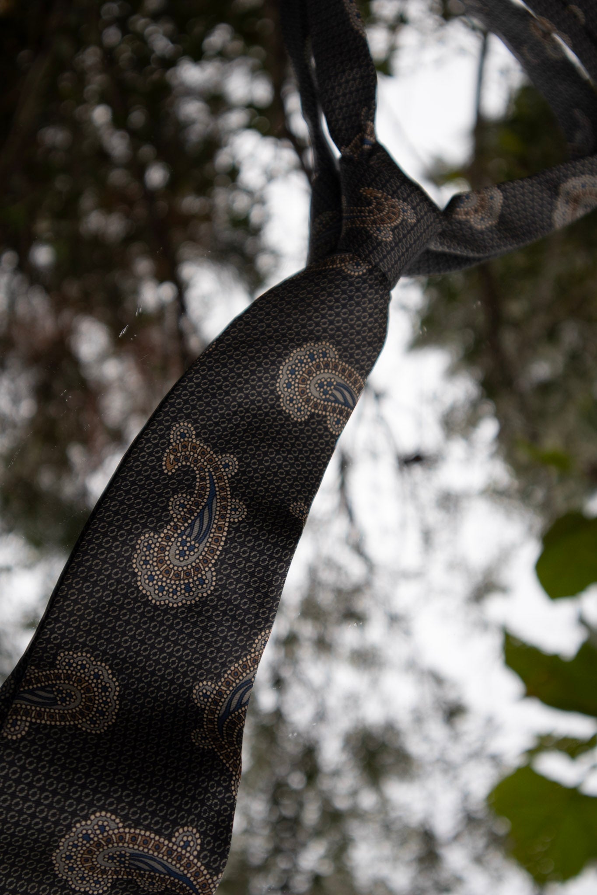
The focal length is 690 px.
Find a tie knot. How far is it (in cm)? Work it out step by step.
Position in the image: (382, 210)
Edges: (355, 142), (403, 266)
Size in the image = sqrt((403 - 355)^2 + (266 - 142)^2) = 133 px
Actual size: about 4.0 cm
Depth = focal length * actual size / size in the image = 690 * 4.0 / 133 = 20.8 cm
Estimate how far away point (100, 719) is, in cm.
15.7
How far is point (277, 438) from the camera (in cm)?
18.6
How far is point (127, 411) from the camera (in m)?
0.284
